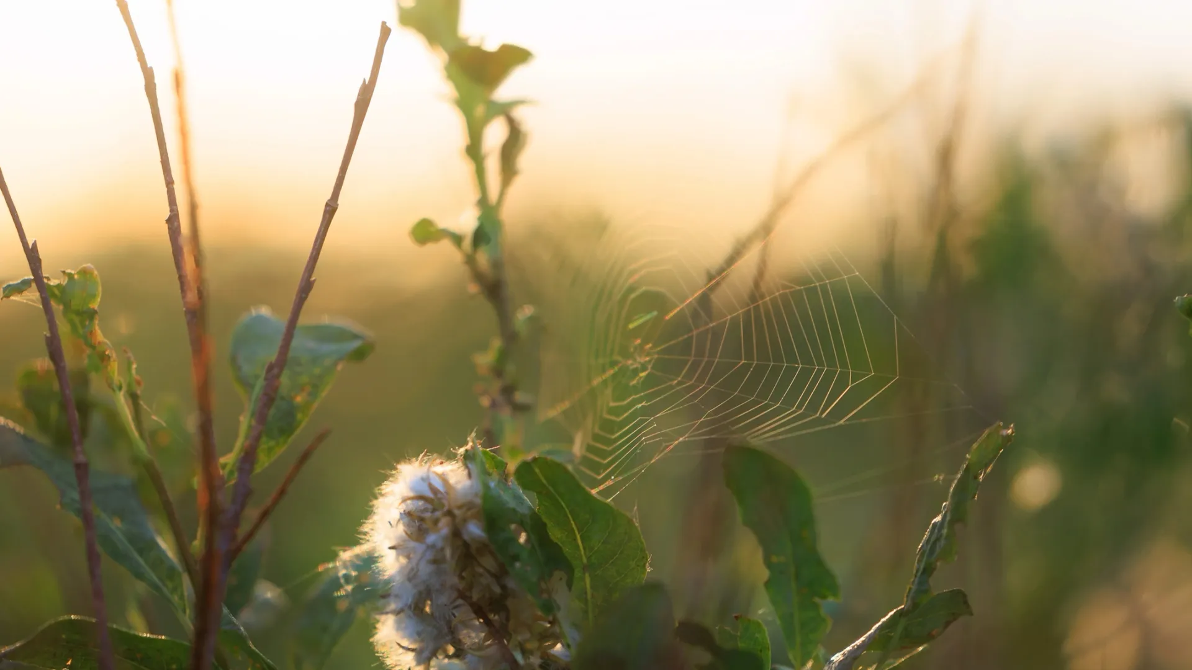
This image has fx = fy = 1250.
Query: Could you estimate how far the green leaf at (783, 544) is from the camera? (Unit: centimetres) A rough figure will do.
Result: 36 cm
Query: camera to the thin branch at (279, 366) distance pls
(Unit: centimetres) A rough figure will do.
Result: 29 cm
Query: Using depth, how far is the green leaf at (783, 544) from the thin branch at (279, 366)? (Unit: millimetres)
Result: 153 mm
